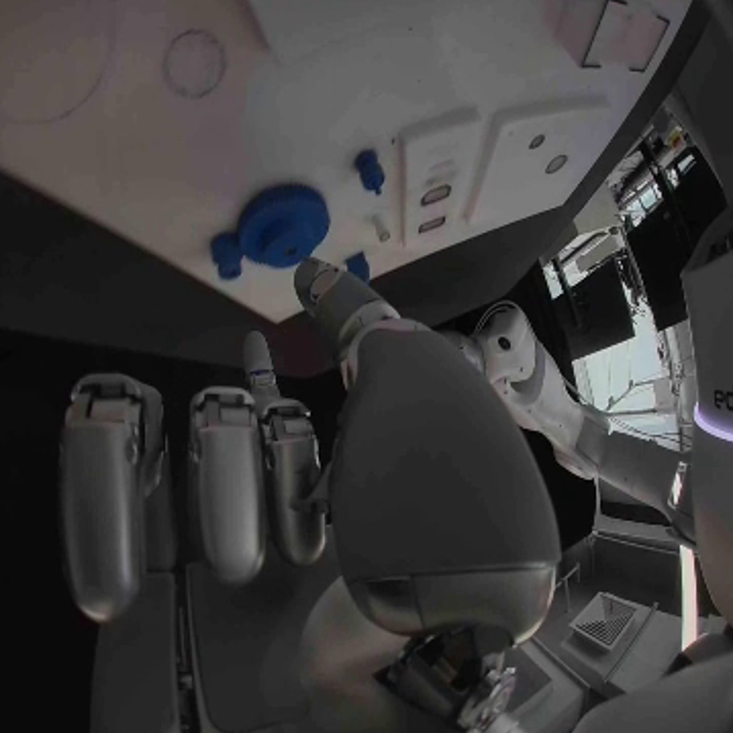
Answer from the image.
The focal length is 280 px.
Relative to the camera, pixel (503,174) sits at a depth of 18.7 centimetres.
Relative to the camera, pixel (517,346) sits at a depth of 33.9 centimetres.
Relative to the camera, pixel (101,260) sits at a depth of 11.4 centimetres.
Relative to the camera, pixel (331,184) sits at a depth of 15.5 centimetres.
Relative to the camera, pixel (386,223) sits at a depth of 21.5 centimetres.
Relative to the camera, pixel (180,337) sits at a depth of 25.6 centimetres.
